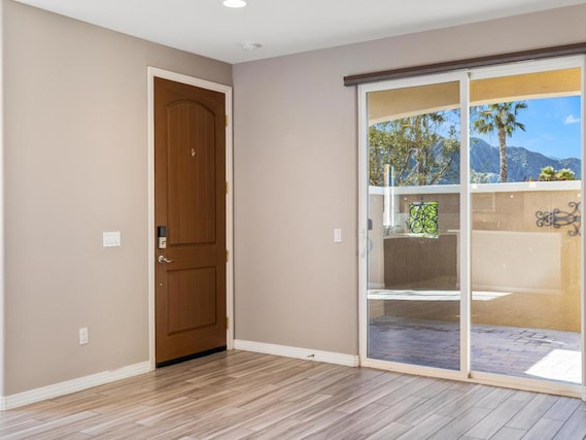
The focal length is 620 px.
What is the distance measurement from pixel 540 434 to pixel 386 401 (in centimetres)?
104

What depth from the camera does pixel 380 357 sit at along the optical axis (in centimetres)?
519

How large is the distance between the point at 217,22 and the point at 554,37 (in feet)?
7.98

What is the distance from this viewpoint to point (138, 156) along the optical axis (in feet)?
16.5

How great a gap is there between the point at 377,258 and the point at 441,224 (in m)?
0.63

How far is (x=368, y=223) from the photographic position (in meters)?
5.23

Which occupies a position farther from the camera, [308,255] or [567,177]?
[308,255]

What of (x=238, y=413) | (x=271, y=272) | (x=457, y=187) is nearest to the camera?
(x=238, y=413)

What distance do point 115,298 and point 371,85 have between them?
2705mm

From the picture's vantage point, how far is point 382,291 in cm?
517

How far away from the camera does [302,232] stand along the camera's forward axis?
554 centimetres

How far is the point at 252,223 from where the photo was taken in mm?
5847

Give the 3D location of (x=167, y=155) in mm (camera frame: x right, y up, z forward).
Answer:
(-1066, 551, 5262)

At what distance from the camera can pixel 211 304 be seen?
574cm

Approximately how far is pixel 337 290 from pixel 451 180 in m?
1.35

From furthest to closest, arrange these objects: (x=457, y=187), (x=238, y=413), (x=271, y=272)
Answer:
1. (x=271, y=272)
2. (x=457, y=187)
3. (x=238, y=413)

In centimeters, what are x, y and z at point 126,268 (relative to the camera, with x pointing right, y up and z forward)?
(-133, -38, 493)

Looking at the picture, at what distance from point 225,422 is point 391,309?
6.09 feet

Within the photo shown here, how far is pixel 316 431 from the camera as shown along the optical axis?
12.1 ft

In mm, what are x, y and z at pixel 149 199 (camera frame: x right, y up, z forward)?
(-1180, 170, 5111)

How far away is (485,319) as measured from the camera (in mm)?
4743

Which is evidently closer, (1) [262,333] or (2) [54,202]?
(2) [54,202]
